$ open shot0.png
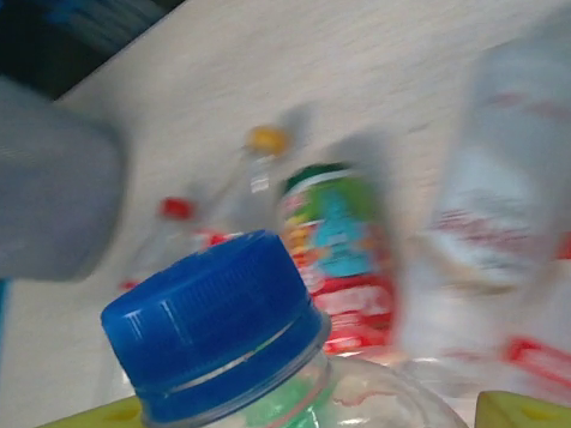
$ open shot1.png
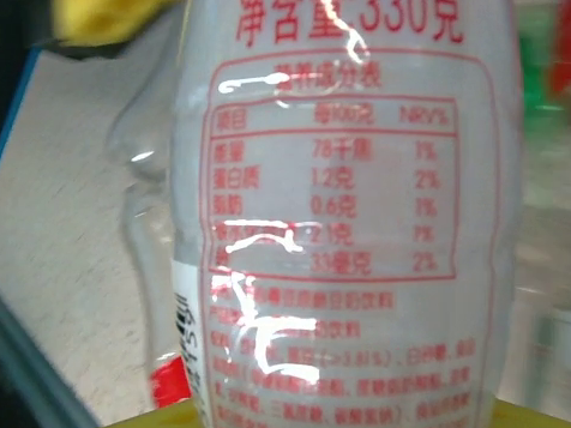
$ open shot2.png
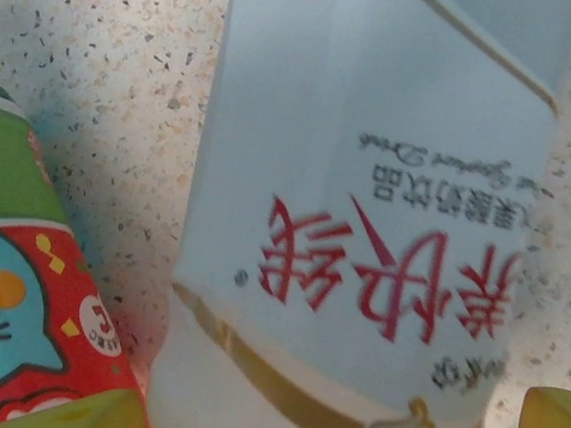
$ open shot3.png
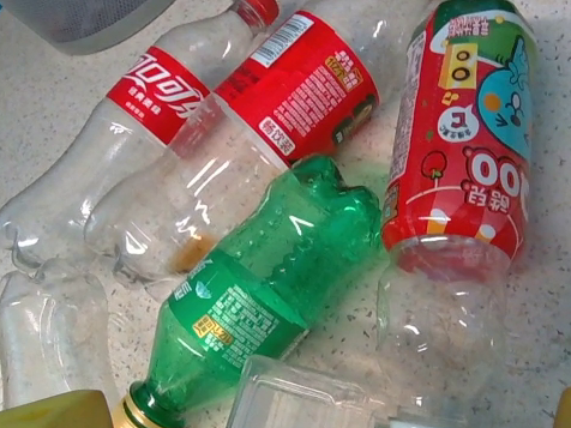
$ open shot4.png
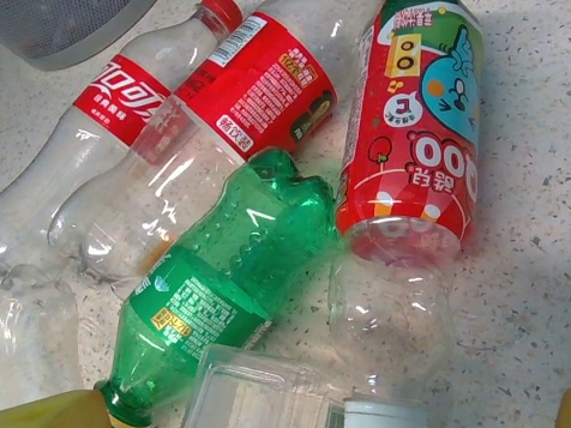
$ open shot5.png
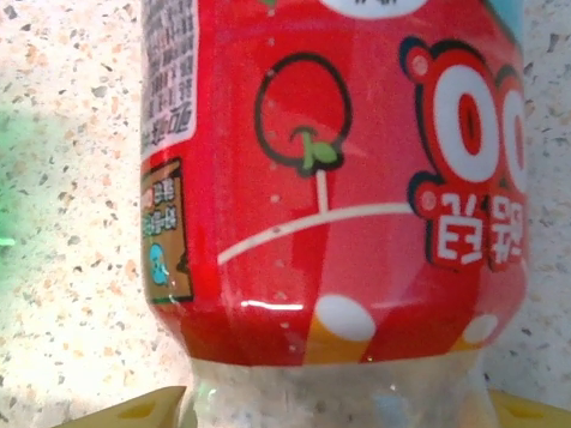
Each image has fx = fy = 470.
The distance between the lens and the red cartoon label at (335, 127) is 62 mm.
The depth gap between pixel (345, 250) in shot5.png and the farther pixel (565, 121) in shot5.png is 48 mm.
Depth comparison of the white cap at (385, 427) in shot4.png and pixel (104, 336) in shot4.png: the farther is pixel (104, 336) in shot4.png.
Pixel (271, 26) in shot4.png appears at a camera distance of 249 mm.
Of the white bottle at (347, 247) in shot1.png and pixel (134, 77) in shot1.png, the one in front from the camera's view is the white bottle at (347, 247) in shot1.png.
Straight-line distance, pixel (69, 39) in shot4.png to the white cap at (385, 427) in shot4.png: 446 mm.
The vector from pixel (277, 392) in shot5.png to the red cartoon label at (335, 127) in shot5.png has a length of 80 mm.
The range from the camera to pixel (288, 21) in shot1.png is 53 mm.
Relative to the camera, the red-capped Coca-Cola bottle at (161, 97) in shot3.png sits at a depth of 302 mm.
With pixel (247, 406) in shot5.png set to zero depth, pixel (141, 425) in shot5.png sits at -46 mm.
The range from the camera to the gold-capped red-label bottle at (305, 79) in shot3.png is 237 mm.
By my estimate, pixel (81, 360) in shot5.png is 133 mm from the camera.
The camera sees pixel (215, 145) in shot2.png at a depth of 76 mm.
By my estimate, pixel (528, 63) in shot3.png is 204 mm from the camera.
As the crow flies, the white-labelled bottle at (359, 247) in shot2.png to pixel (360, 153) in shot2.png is 13 mm.
